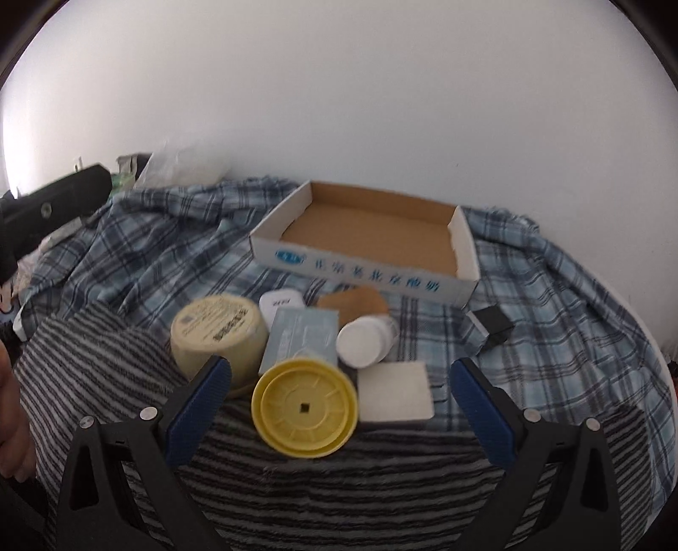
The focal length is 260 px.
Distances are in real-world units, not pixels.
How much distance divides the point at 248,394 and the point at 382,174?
412mm

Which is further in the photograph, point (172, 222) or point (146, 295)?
point (172, 222)

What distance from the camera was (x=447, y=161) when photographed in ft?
1.287

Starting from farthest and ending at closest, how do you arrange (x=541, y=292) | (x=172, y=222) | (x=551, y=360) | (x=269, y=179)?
1. (x=269, y=179)
2. (x=172, y=222)
3. (x=541, y=292)
4. (x=551, y=360)

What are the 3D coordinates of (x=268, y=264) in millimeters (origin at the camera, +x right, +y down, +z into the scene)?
(-78, -21, 282)

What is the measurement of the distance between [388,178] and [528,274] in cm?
28.9

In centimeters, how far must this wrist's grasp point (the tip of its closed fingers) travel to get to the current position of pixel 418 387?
6.4

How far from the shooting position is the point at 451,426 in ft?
0.487

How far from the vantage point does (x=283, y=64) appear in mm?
334

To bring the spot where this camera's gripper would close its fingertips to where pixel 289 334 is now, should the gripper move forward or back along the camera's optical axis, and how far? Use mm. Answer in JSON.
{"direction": "forward", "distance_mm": 42}

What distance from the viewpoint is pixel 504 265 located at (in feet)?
1.006

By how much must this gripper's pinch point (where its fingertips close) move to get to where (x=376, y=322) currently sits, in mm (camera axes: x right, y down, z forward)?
(24, -10, 42)

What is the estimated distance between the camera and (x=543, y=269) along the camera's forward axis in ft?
0.894

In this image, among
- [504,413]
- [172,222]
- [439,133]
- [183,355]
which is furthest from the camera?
[439,133]

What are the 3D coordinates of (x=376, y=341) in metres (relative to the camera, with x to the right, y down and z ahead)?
(0.024, 0.037, 0.162)

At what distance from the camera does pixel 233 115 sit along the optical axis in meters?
0.411

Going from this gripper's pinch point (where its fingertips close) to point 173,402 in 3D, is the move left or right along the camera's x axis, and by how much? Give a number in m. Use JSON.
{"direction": "left", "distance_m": 0.055}

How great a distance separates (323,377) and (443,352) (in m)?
0.118

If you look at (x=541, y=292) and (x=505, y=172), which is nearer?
(x=541, y=292)

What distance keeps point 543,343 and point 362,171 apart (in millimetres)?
393

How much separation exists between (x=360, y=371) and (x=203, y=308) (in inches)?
4.98

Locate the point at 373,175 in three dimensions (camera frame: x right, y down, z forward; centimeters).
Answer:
(6.4, -19.6, 44.2)

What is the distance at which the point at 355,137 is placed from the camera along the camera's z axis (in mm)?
405

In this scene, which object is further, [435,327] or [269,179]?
[269,179]

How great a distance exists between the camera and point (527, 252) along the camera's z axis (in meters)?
0.310

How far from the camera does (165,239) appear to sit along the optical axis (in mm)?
321

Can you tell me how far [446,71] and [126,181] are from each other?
1.978 ft
